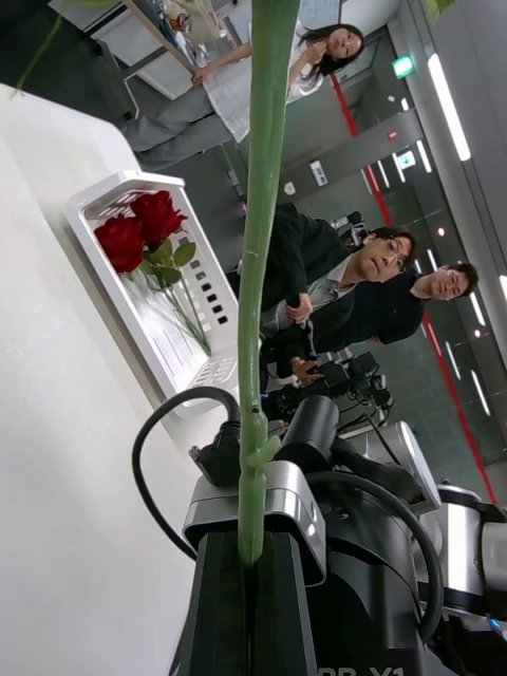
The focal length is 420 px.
Question: Nearer to camera: the point at 369,394, or the point at 114,503?
Answer: the point at 114,503

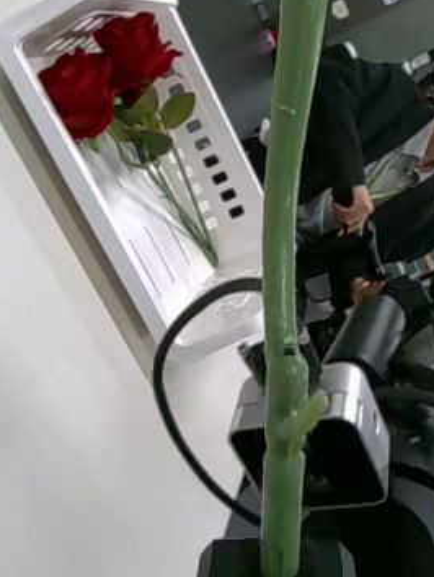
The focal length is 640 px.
Question: Nearer to camera: the point at 221,123, or the point at 33,370?
Answer: the point at 33,370

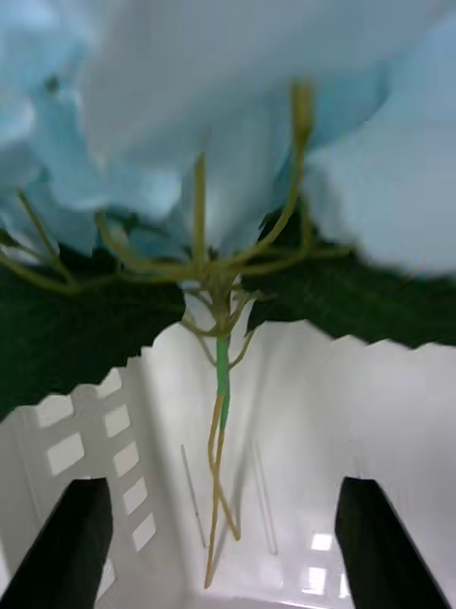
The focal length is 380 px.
Question: Nearer to camera: the point at 149,462, or the point at 291,405?
Answer: the point at 291,405

